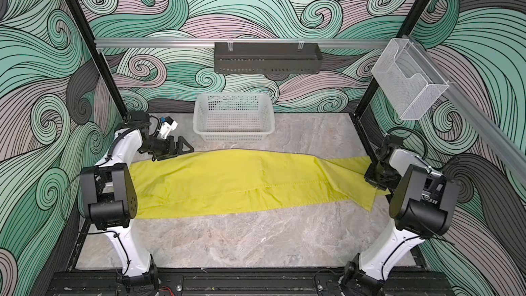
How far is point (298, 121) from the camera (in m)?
1.215
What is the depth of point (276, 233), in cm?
86.3
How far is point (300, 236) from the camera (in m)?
0.858
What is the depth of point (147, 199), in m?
0.918
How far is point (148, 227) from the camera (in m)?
0.876
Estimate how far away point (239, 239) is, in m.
0.849
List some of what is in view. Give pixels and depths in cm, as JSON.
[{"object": "white plastic mesh basket", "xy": [220, 117], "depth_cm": 121.4}, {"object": "black base mounting rail", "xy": [64, 285], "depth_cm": 77.2}]
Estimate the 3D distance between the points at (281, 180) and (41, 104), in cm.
85.8
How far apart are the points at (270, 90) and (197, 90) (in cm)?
35.2
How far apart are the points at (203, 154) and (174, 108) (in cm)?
33.7
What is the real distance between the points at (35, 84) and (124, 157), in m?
0.395
